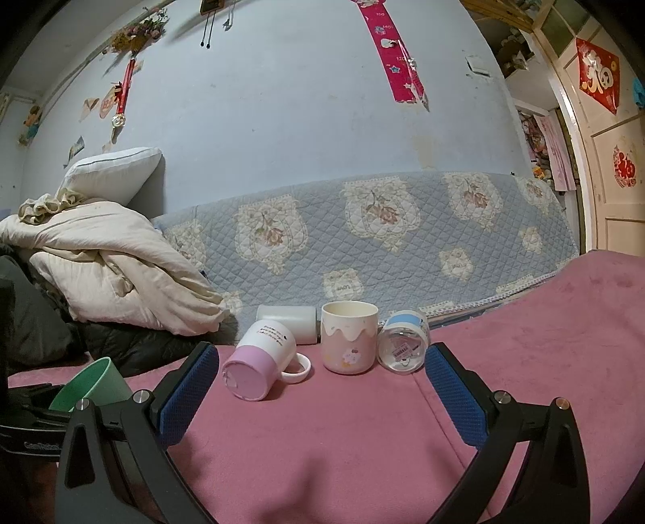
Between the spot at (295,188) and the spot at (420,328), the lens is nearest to the spot at (420,328).
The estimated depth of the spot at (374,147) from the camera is 66.4 centimeters.
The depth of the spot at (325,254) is 59.2 centimeters.
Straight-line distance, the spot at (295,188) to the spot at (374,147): 27.5 centimeters.
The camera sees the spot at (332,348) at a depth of 32.8 centimeters.
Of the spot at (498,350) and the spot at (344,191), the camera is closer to the spot at (498,350).
